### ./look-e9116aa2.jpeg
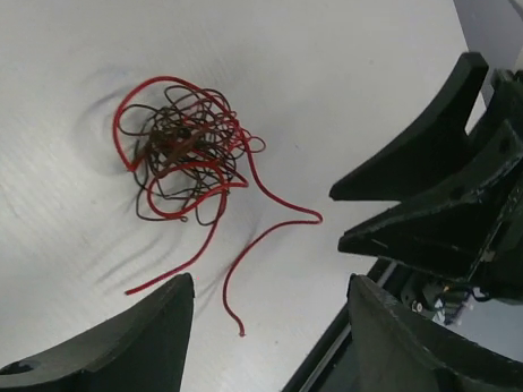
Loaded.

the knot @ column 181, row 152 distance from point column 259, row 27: 14.3 centimeters
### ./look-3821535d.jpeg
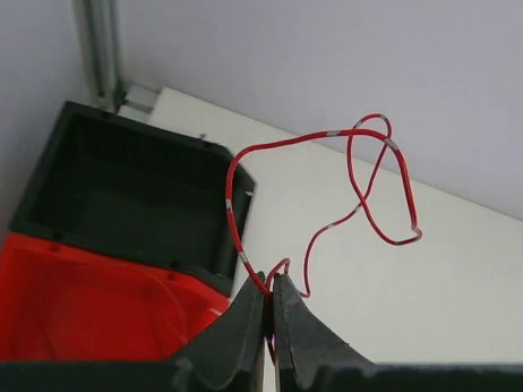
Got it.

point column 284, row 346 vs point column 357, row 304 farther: Point column 357, row 304
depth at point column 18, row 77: 33.4 centimeters
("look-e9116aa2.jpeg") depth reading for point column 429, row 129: 27.2 centimeters
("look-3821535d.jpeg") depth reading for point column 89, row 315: 37.7 centimeters
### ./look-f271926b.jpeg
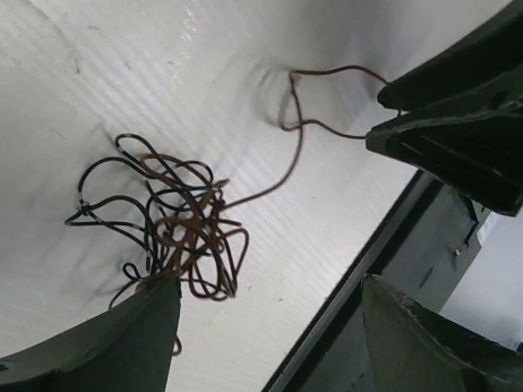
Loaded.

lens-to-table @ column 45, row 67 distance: 14.3 centimeters
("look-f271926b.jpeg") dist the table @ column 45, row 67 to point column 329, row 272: 19.8 centimeters
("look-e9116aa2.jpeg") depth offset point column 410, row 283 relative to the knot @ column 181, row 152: 19.1 centimeters
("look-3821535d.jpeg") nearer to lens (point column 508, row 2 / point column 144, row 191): Point column 508, row 2
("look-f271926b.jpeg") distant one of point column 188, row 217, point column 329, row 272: Point column 329, row 272
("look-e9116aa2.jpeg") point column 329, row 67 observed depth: 45.4 centimeters
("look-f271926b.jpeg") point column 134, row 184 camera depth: 17.5 centimeters
